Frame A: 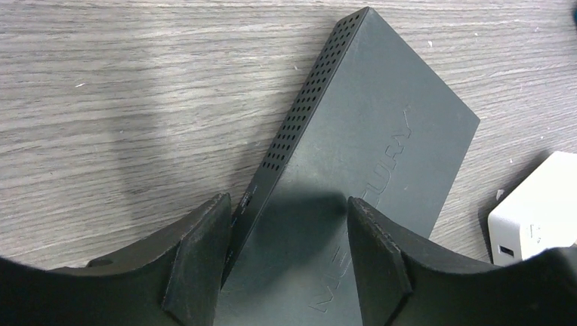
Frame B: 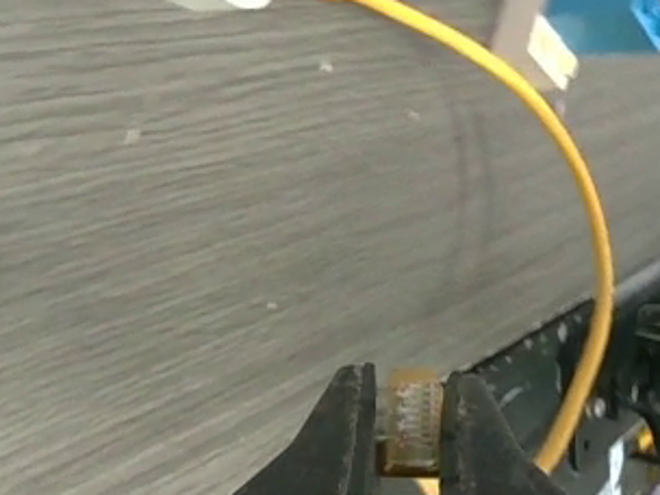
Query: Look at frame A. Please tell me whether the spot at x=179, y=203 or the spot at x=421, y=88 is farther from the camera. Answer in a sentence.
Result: The spot at x=421, y=88 sits farther back.
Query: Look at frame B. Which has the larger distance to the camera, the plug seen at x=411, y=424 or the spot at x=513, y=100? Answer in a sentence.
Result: That's the spot at x=513, y=100.
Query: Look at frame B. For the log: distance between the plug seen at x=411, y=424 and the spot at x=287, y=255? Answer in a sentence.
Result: My estimate is 18.2 centimetres.
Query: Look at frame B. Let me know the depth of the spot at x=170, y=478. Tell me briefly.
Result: About 27.0 centimetres.
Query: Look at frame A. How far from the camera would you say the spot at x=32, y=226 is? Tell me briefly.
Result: Roughly 12.0 centimetres from the viewpoint.
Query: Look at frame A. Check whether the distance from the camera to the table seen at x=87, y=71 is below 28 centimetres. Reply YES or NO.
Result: YES.
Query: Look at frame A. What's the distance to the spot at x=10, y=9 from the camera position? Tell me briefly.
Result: Looks like 11.2 centimetres.
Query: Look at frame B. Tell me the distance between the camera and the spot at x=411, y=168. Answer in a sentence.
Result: Its depth is about 34.1 centimetres.
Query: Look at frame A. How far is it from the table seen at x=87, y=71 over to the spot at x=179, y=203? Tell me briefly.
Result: Roughly 6.3 centimetres in a straight line.
